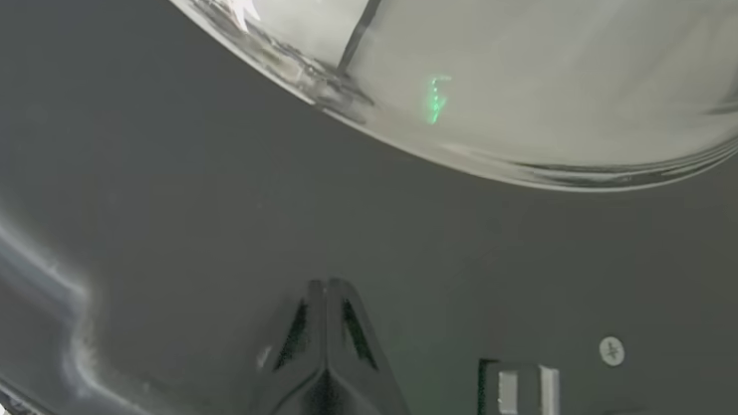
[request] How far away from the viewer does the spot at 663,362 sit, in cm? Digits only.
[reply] 12.1
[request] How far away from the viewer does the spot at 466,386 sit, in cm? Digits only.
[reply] 10.3
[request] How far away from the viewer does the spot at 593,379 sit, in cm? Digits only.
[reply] 11.4
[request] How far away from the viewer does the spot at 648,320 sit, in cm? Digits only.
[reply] 12.4
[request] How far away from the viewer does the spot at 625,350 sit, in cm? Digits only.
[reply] 11.9
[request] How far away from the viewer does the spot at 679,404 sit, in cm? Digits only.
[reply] 12.0
